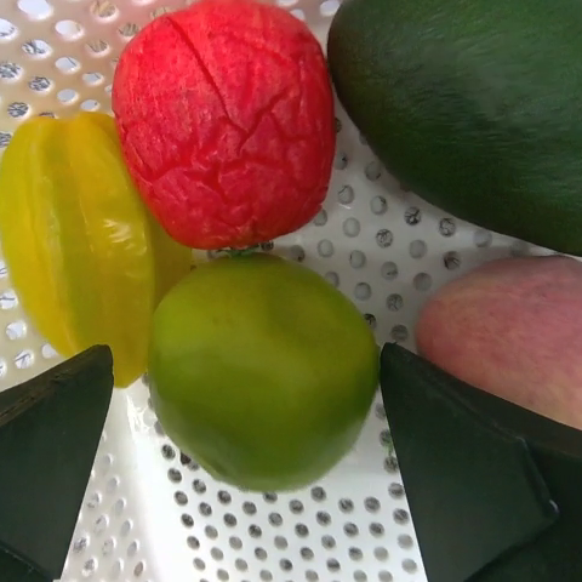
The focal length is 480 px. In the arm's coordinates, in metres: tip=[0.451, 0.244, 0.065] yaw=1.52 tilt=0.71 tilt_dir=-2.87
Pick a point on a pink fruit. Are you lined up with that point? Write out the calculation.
Pink fruit: at (536, 330)
Going straight down, the gripper lands at: (245, 357)
Offset right in the image ≈ 0.074 m
Offset up in the image ≈ 0.020 m
Image right, in the arm's axes = (cos(yaw), sin(yaw)) = (cos(1.52), sin(1.52)) = (0.051, 0.999)
Image up, in the arm's axes = (-sin(yaw), cos(yaw)) = (-0.999, 0.051)
Move = offset right × image right + offset up × image up = 0.074 × (0.051, 0.999) + 0.020 × (-0.999, 0.051) = (-0.016, 0.075) m
Goal = tip + move = (0.451, 0.244) + (-0.016, 0.075) = (0.435, 0.319) m
Length of the move = √((-0.016)² + 0.075²) = 0.077 m
Lined up (within 0.02 m)? 0.077 ≥ 0.02, so no
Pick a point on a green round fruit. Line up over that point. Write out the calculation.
Green round fruit: at (264, 366)
Going straight down, the gripper lands at: (245, 357)
Offset right in the image ≈ 0.012 m
Offset up in the image ≈ 0.008 m
Image right, in the arm's axes = (cos(yaw), sin(yaw)) = (cos(1.52), sin(1.52)) = (0.051, 0.999)
Image up, in the arm's axes = (-sin(yaw), cos(yaw)) = (-0.999, 0.051)
Move = offset right × image right + offset up × image up = 0.012 × (0.051, 0.999) + 0.008 × (-0.999, 0.051) = (-0.007, 0.012) m
Goal = tip + move = (0.451, 0.244) + (-0.007, 0.012) = (0.444, 0.256) m
Length of the move = √((-0.007)² + 0.012²) = 0.014 m
Lined up already (within 0.02 m)? 0.014 < 0.02, so yes
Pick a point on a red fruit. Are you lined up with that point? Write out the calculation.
Red fruit: at (223, 97)
Going straight down, the gripper lands at: (245, 357)
Offset right in the image ≈ 0.001 m
Offset up in the image ≈ 0.072 m
Image right, in the arm's axes = (cos(yaw), sin(yaw)) = (cos(1.52), sin(1.52)) = (0.051, 0.999)
Image up, in the arm's axes = (-sin(yaw), cos(yaw)) = (-0.999, 0.051)
Move = offset right × image right + offset up × image up = 0.001 × (0.051, 0.999) + 0.072 × (-0.999, 0.051) = (-0.072, 0.005) m
Goal = tip + move = (0.451, 0.244) + (-0.072, 0.005) = (0.379, 0.249) m
Length of the move = √((-0.072)² + 0.005²) = 0.072 m
Lined up (within 0.02 m)? 0.072 ≥ 0.02, so no
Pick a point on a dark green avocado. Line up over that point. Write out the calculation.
Dark green avocado: at (496, 106)
Going straight down, the gripper lands at: (245, 357)
Offset right in the image ≈ 0.062 m
Offset up in the image ≈ 0.069 m
Image right, in the arm's axes = (cos(yaw), sin(yaw)) = (cos(1.52), sin(1.52)) = (0.051, 0.999)
Image up, in the arm's axes = (-sin(yaw), cos(yaw)) = (-0.999, 0.051)
Move = offset right × image right + offset up × image up = 0.062 × (0.051, 0.999) + 0.069 × (-0.999, 0.051) = (-0.066, 0.065) m
Goal = tip + move = (0.451, 0.244) + (-0.066, 0.065) = (0.385, 0.309) m
Length of the move = √((-0.066)² + 0.065²) = 0.093 m
Lined up already (within 0.02 m)? 0.093 ≥ 0.02, so no
